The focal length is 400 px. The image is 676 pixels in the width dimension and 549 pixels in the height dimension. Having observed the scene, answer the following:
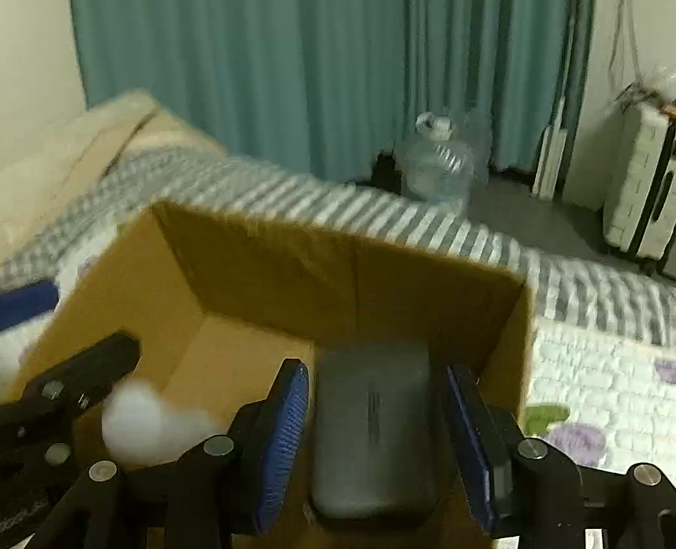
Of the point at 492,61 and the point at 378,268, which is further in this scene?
the point at 492,61

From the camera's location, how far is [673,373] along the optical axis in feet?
0.69

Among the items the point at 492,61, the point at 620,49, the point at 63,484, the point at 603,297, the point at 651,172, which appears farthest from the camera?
the point at 492,61

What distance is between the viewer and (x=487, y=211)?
171.2cm

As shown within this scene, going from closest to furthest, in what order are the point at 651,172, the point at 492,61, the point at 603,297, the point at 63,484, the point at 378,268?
1. the point at 63,484
2. the point at 378,268
3. the point at 603,297
4. the point at 651,172
5. the point at 492,61

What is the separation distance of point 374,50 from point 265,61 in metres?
0.68

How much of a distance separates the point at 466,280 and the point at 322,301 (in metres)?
0.09

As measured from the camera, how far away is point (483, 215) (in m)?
1.70

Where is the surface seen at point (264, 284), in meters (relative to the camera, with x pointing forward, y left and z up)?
(0.242, 0.045, -0.006)

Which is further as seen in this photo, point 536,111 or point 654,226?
point 536,111

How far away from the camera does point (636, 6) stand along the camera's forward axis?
1.03m

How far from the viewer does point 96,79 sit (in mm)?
772

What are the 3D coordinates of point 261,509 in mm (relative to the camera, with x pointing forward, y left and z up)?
(65, 15, -44)

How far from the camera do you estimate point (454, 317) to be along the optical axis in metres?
0.20

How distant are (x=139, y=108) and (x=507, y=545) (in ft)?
2.85

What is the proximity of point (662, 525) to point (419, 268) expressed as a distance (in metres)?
0.15

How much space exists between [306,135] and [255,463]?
60.54 inches

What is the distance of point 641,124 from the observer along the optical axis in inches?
39.83

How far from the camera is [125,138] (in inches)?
22.41

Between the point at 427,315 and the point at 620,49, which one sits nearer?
the point at 427,315

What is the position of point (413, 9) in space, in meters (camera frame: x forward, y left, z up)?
(1.647, -0.347, 1.317)

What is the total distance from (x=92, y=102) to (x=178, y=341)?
843 mm

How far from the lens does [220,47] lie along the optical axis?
1.06 metres
